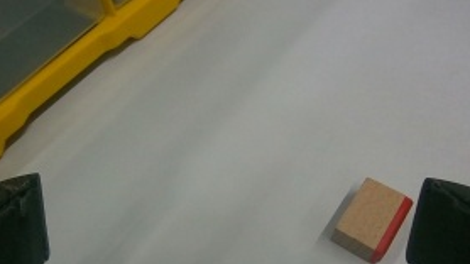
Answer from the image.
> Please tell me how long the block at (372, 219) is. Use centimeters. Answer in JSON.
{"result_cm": 3.7}
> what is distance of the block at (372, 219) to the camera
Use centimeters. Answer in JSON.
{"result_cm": 17.5}
